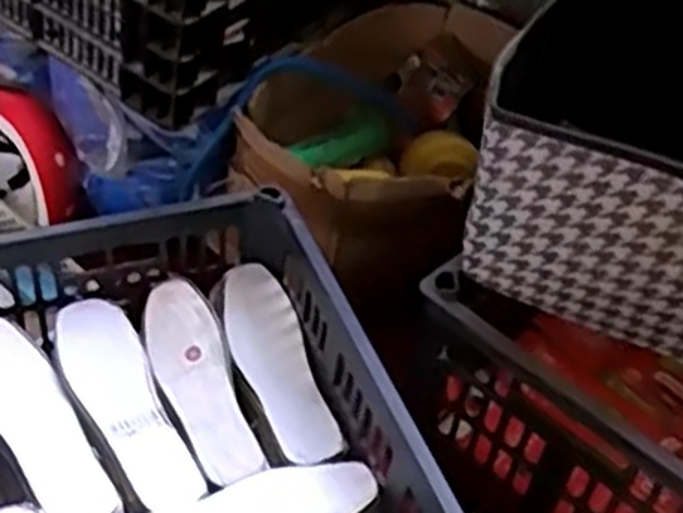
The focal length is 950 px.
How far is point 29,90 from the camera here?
1139mm

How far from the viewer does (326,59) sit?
3.641ft

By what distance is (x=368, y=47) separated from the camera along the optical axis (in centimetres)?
114.7

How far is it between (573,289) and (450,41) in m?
0.509

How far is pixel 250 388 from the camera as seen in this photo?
85.1cm

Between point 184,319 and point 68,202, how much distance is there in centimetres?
32.1

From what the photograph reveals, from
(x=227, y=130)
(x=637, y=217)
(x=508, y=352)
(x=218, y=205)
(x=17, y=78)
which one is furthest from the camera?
(x=17, y=78)

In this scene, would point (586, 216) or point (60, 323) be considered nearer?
point (586, 216)

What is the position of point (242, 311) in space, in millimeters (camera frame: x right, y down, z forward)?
(-95, 53, 908)

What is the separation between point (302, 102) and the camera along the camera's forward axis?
1.118 m

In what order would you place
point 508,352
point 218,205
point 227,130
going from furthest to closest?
point 227,130 → point 218,205 → point 508,352

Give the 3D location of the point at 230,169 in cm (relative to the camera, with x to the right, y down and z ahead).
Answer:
(-12.2, -9.6, 104.4)

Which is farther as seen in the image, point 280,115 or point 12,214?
point 12,214

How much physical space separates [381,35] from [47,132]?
42.6 centimetres

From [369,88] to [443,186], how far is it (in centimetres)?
29.2

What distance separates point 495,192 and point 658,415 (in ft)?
1.369

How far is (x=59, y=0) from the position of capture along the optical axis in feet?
3.178

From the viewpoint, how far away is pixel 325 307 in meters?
0.841

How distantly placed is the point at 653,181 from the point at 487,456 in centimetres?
32.8

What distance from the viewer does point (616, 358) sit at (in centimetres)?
104.1

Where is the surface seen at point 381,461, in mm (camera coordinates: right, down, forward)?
(33, 166, 769)

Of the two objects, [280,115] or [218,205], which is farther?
[280,115]

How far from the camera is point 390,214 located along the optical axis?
3.110 feet
